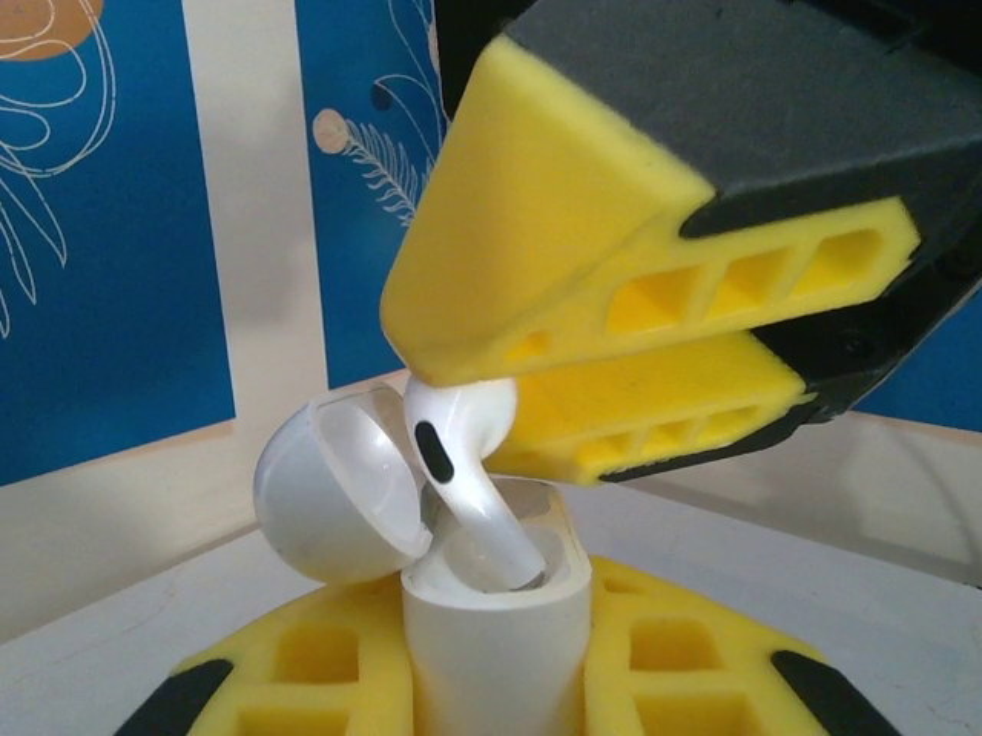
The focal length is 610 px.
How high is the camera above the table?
It's 13.5 in up.
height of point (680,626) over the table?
It's 11.7 in up.
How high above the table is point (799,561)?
Its height is 0.0 in.
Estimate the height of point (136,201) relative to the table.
Its height is 14.0 in.
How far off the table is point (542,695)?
It's 11.7 in up.
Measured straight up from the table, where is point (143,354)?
It's 8.4 in up.
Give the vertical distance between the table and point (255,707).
Its height is 11.8 in.
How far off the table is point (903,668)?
Its height is 0.0 in.
